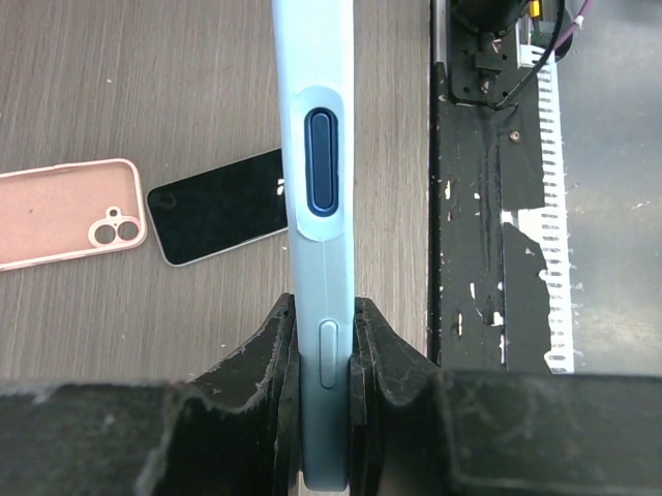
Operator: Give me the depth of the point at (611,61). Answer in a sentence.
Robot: It's about 466 mm away.
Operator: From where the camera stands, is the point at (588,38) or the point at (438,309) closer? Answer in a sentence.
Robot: The point at (438,309) sits closer.
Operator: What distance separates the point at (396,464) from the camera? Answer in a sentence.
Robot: It's about 55 mm away.
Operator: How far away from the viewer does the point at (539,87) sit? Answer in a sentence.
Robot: The point at (539,87) sits about 447 mm away.
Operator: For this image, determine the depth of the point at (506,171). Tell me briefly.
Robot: Somewhere near 426 mm.
